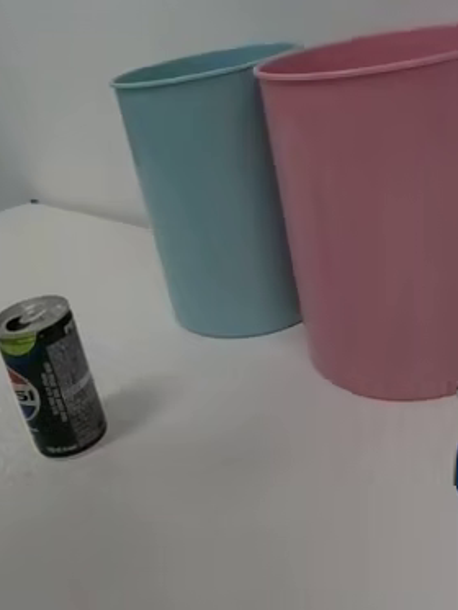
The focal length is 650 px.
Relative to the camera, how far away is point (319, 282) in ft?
1.436

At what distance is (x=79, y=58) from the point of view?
82.6 cm

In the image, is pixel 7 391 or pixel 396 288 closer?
pixel 396 288

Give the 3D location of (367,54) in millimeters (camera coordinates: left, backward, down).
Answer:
(-103, -474, -187)

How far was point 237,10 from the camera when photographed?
1.968 ft

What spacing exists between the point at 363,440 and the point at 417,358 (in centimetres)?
6.5

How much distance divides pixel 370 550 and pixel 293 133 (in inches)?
9.46

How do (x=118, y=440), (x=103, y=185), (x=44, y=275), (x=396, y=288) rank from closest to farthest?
1. (x=396, y=288)
2. (x=118, y=440)
3. (x=44, y=275)
4. (x=103, y=185)

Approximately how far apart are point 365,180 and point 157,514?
0.232 m

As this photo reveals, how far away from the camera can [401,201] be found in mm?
377

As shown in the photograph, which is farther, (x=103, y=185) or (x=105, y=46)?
(x=103, y=185)

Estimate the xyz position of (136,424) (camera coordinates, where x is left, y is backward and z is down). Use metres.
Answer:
(0.068, -0.472, 0.087)

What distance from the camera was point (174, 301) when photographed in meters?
0.588

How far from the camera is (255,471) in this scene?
406 millimetres

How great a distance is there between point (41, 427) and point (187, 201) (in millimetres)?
202

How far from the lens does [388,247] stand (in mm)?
393

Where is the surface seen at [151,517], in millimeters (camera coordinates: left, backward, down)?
(46, -386, 126)

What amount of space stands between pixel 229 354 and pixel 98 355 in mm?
122

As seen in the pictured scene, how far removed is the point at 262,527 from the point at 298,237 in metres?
0.188

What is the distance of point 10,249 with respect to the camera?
884mm

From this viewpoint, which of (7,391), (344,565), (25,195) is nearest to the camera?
(344,565)

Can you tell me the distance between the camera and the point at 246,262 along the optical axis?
1.709ft
